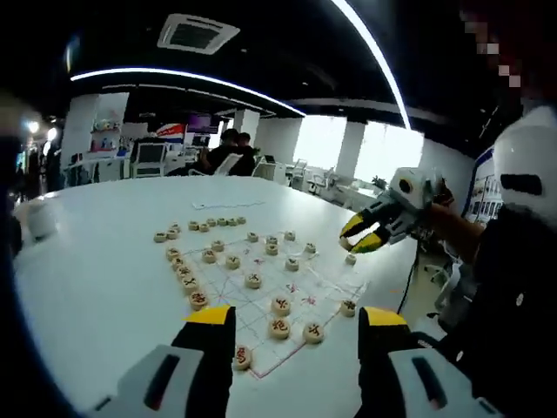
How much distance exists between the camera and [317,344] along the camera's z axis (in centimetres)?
18.8

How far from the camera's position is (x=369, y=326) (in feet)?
0.272

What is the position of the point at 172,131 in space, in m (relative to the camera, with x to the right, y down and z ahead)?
(-3.890, -3.048, 4.421)

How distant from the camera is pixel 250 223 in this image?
495mm

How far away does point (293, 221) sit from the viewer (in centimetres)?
58.5

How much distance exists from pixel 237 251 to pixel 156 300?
19.1cm

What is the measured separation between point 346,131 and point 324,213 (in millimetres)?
4624

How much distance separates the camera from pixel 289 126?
213.79 inches

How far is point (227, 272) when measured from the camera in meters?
0.281

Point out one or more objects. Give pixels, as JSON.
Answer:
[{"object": "ceiling vent", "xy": [197, 32]}, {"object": "broad white table", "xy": [97, 279]}]

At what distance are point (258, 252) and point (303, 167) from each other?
457.1 centimetres

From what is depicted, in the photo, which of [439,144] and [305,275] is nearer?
[305,275]

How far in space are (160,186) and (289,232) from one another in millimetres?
627

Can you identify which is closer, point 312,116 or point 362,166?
point 362,166

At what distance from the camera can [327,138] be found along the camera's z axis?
4.762 meters

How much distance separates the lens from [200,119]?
2.477m

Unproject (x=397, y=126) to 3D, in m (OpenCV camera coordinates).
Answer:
(2.648, -2.491, 3.604)
